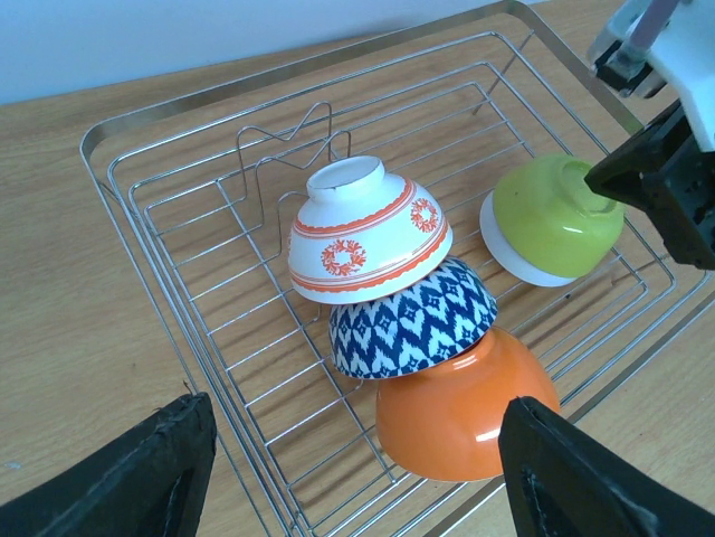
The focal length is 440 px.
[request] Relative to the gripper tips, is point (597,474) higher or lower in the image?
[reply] lower
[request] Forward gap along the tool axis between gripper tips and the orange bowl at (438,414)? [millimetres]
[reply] 107 mm
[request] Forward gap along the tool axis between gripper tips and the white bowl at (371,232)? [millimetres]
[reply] 159 mm
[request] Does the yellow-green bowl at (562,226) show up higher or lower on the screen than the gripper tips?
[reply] higher
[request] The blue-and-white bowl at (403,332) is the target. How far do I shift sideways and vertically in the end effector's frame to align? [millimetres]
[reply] 25 mm to the right, then 69 mm down
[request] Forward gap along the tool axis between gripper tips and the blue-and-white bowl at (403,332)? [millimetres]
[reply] 134 mm
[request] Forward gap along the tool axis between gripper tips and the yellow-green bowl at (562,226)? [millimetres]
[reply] 252 mm
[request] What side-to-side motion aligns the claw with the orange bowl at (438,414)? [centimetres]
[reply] 4.3 cm to the right
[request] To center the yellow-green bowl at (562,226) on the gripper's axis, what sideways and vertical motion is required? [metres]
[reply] 0.159 m to the right, then 0.050 m down
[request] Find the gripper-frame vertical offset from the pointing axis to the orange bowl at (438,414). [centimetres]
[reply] 10.4 cm down
